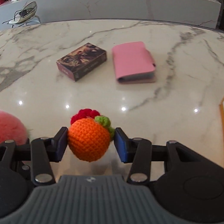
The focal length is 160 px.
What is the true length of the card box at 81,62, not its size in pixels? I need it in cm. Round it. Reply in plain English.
Probably 9 cm.
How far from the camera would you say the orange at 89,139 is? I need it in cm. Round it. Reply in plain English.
Roughly 12 cm.
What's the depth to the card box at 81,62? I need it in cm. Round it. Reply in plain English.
30 cm.
